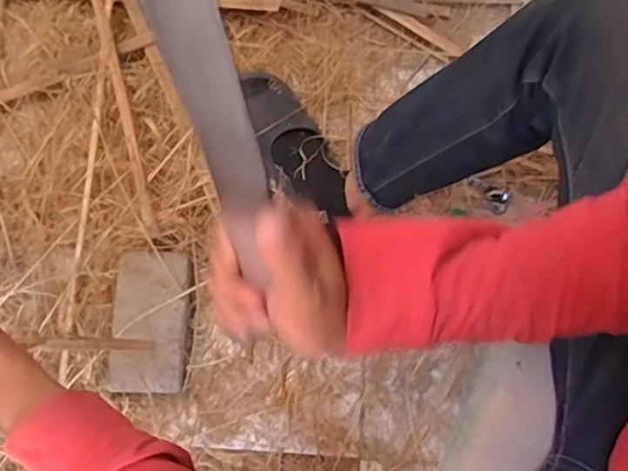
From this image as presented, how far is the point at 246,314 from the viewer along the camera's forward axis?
353 millimetres

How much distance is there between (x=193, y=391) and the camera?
2.803 feet

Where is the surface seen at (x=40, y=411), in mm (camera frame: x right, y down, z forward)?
(-176, 113, 366)

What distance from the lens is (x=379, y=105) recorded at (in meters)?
0.993

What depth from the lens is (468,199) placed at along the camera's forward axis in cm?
94.9

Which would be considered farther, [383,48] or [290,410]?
[383,48]

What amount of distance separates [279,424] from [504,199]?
1.641 ft

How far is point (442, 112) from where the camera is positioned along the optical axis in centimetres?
67.8

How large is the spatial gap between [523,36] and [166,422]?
2.266 feet

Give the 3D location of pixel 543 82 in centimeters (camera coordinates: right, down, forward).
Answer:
(21.9, -14.6, 54.3)

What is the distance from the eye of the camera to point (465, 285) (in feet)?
1.273

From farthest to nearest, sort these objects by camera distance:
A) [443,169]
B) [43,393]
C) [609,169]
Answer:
[443,169], [609,169], [43,393]

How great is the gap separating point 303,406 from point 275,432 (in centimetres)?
5.6

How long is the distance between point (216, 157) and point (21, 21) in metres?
0.970

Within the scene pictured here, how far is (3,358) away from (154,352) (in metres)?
0.467

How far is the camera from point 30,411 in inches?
14.34

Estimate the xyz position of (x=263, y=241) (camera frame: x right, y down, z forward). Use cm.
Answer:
(-2.7, 0.3, 30.3)

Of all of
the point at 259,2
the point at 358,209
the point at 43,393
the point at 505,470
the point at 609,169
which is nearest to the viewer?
the point at 43,393

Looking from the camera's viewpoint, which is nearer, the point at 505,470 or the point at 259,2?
the point at 505,470

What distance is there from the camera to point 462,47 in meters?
0.989

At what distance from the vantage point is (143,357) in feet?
2.683

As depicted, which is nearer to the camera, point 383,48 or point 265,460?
point 265,460

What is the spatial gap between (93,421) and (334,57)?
0.790 m
